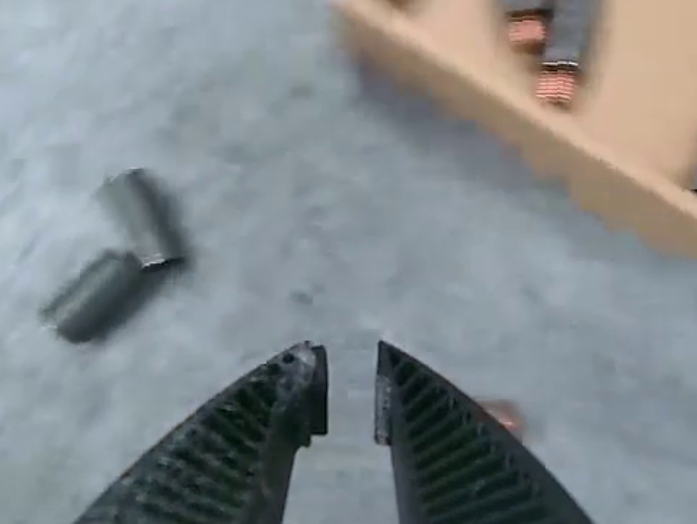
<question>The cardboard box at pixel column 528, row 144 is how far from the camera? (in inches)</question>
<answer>8.9</answer>
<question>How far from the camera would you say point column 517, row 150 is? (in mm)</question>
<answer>239</answer>
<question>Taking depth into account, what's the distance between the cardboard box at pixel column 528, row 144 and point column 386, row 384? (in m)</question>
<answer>0.129</answer>
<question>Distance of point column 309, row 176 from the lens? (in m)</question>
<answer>0.245</answer>
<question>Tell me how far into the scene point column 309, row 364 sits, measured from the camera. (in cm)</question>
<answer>12.3</answer>
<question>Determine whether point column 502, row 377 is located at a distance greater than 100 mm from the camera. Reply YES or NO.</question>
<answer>YES</answer>
